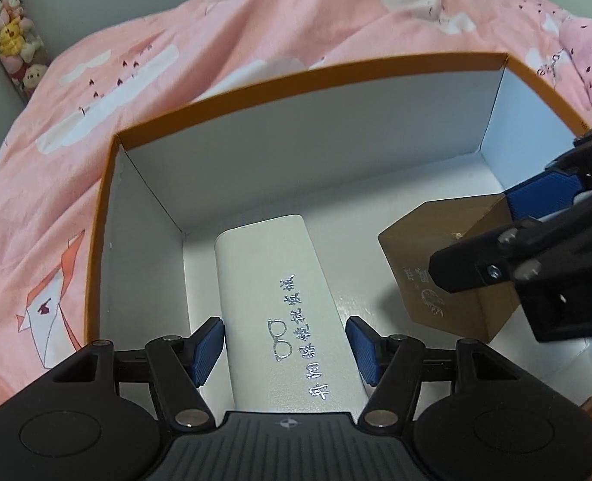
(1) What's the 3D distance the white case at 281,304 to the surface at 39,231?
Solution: 10.4 inches.
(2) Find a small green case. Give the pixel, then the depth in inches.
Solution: Can't see any small green case.
